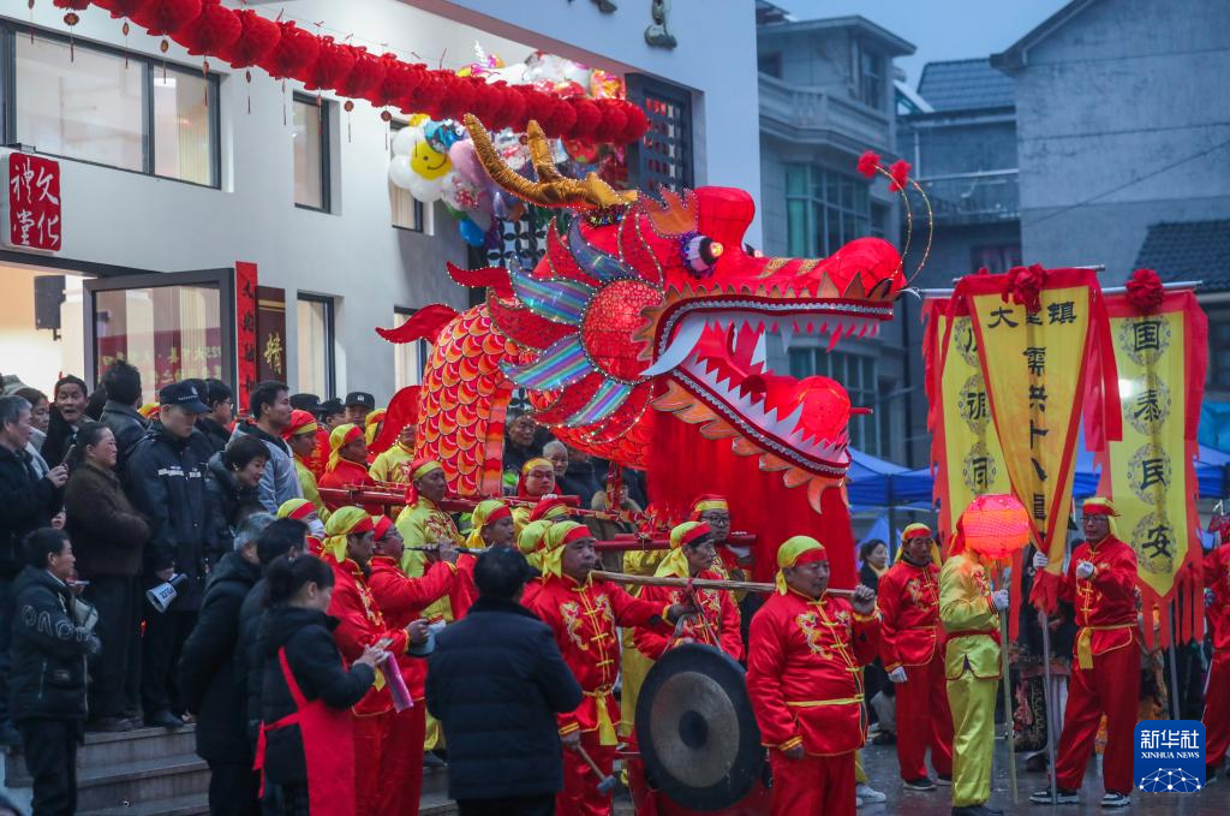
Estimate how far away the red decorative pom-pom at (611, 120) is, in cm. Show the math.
Edge pixels: (611, 99), (611, 142)
Actual span: about 31.4 cm
Span in the image = 142 - 99 = 43 px
Focal length: about 1880 px
Depth = focal length * actual span / span in the image = 1880 * 31.4 / 43 = 1372.8 cm
